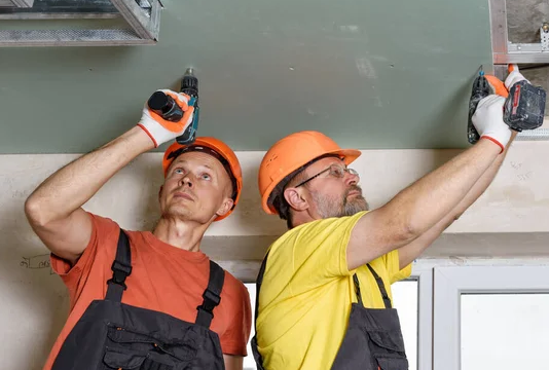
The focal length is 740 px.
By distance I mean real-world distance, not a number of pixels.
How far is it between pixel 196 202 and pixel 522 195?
1.10 metres

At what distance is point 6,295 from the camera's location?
2.64 m

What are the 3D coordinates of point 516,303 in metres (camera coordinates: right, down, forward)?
(0.87, 0.42, 2.65)

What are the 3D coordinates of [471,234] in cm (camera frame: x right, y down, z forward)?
(66, 17, 250)

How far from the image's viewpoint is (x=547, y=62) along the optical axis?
2.19m

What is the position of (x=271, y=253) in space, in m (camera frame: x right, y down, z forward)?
(-0.01, 0.18, 1.99)

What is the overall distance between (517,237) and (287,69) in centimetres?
100

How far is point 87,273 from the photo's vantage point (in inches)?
79.4

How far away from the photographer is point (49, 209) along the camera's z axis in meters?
1.88

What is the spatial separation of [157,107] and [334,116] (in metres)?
0.68

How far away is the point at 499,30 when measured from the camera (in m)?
2.04

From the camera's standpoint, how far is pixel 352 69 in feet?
7.12

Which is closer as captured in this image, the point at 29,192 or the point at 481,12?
the point at 481,12

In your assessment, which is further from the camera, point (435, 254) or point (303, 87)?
point (435, 254)

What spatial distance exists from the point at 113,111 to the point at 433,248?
3.92 feet

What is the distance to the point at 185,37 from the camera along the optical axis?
203 centimetres

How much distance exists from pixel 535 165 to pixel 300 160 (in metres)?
0.88

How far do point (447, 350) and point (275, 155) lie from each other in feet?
3.14

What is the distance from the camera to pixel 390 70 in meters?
2.17

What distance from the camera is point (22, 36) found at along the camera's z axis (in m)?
1.93
